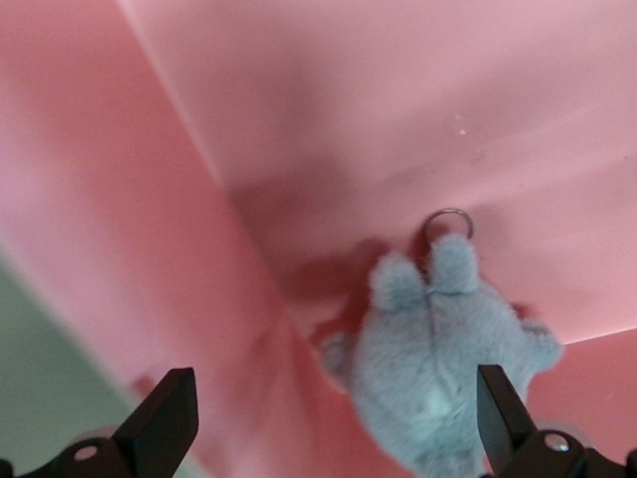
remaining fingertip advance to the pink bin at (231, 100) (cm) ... 4.5
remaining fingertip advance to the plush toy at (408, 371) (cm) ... 3.1
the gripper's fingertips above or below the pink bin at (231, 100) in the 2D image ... below
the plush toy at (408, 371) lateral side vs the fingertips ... right
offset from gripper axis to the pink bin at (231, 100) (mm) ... left: 46 / up: 97
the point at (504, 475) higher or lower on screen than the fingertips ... lower
